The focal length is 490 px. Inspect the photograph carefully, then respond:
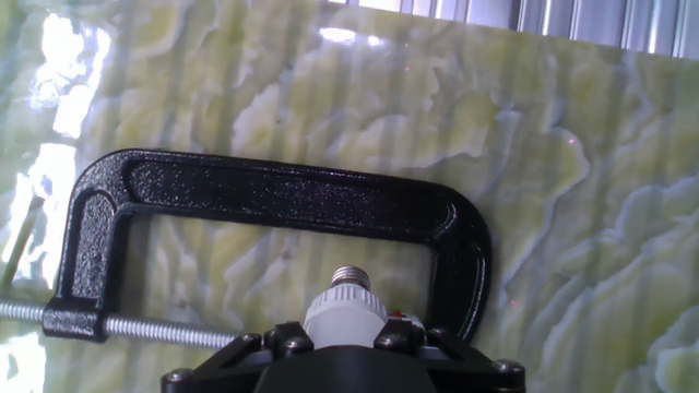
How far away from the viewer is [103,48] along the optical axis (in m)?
0.357

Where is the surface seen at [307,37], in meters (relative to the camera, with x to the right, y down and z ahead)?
(-0.033, -0.112, 0.359)

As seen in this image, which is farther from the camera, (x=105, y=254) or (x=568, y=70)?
(x=568, y=70)

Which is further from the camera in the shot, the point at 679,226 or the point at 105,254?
the point at 679,226

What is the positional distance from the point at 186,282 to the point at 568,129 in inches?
11.73

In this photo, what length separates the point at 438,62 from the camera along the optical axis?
360 millimetres

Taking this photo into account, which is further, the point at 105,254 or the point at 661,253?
the point at 661,253

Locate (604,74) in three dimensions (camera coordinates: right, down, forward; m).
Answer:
(0.183, -0.085, 0.362)

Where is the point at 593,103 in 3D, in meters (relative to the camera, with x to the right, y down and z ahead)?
(0.175, -0.065, 0.361)

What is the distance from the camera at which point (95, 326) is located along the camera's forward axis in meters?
0.327

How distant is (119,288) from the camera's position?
35.1 cm

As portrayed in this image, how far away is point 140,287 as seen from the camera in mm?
355

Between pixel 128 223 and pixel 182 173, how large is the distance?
5.4cm

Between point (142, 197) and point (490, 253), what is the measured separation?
0.246 meters

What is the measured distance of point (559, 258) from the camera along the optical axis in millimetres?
360

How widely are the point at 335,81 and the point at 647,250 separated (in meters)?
0.258

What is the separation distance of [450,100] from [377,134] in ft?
0.193

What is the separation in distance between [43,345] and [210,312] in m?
0.121

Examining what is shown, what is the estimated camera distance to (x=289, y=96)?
35.8 centimetres

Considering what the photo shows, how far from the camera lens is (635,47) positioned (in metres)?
0.364

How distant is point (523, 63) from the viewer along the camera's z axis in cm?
36.1
